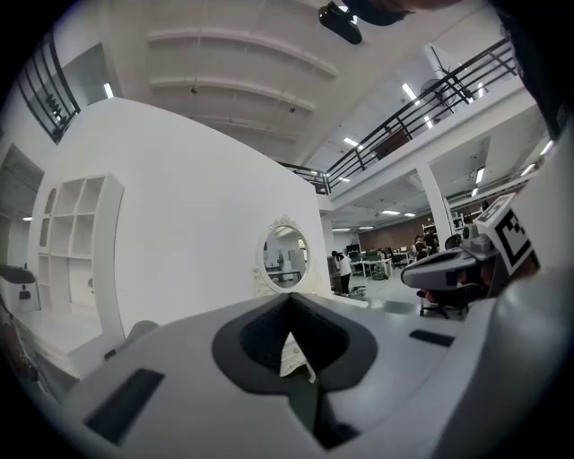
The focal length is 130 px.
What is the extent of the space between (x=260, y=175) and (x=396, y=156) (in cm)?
280.1

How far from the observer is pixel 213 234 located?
1.002 meters

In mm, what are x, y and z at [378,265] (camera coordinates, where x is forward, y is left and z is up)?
(5328, -4059, -1673)

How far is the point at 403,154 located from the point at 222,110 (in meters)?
5.215

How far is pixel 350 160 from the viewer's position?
3522mm

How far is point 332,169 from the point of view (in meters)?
4.056

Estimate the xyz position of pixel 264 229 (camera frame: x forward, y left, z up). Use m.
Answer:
(1.187, 0.208, -0.011)

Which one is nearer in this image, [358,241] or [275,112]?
[275,112]

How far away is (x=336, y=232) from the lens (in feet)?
20.207

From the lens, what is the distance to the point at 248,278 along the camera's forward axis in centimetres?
104.2

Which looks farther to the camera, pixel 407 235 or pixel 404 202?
pixel 407 235

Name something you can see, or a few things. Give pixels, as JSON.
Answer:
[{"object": "mirror", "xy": [283, 257]}]

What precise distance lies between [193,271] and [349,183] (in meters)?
3.803

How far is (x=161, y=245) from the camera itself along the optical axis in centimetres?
81.1

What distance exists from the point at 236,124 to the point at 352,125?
4.397 meters

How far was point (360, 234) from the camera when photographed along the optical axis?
685.0cm

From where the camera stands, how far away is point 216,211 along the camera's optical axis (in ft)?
3.452

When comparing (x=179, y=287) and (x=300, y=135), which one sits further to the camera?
(x=300, y=135)
